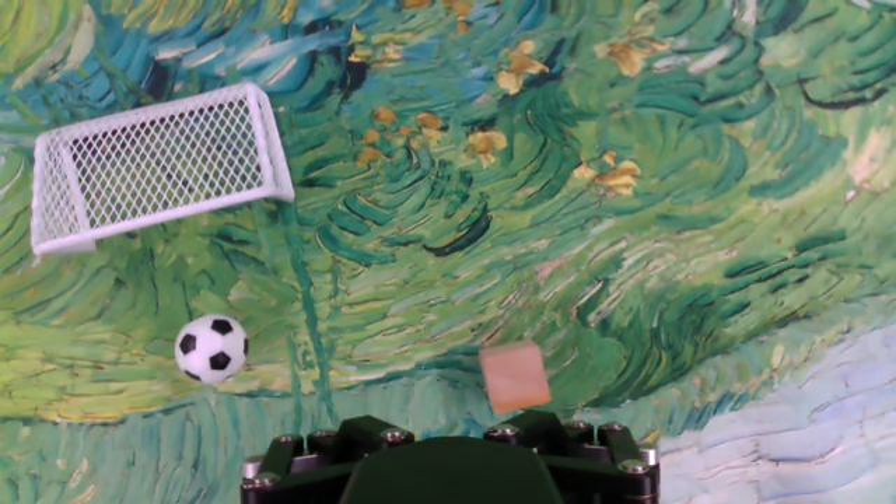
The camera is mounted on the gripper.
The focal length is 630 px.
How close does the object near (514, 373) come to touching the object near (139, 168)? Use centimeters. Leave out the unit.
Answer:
13
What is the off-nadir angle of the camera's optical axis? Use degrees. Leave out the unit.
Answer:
3
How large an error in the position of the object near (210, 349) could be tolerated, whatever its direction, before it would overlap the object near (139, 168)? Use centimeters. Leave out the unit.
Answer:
5
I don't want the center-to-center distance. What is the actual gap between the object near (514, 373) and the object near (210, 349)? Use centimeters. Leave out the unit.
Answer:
12
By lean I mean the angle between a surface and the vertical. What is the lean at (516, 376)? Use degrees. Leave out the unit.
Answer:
84
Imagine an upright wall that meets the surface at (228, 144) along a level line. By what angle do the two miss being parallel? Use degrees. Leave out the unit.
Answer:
66
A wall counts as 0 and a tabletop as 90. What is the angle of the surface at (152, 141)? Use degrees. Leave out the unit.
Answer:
89
